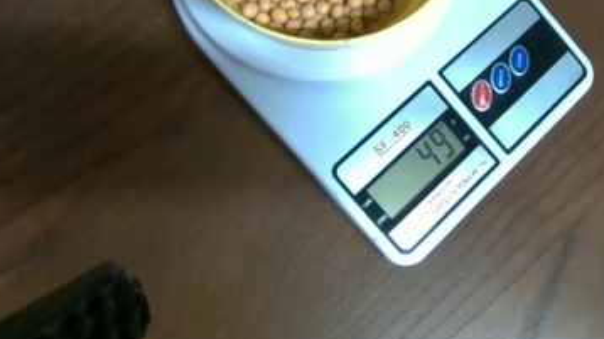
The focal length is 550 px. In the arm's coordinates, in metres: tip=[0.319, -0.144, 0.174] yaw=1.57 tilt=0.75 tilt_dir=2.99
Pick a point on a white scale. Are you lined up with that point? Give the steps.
White scale: at (409, 134)
Going straight down, the gripper lands at: (328, 274)
Gap right in the picture ≈ 0.036 m
Gap up in the picture ≈ 0.067 m
Picture right, in the arm's axes = (cos(yaw), sin(yaw)) = (cos(1.57), sin(1.57)) = (0.001, 1.000)
Picture up, in the arm's axes = (-sin(yaw), cos(yaw)) = (-1.000, 0.001)
Move = gap right * picture right + gap up * picture up = 0.036 * (0.001, 1.000) + 0.067 * (-1.000, 0.001) = (-0.067, 0.036) m
New position = tip + move = (0.319, -0.144) + (-0.067, 0.036) = (0.252, -0.108) m
Length of the move = sqrt((-0.067)^2 + 0.036^2) = 0.076 m
Lined up (within 0.02 m)? 0.076 >= 0.02, so no
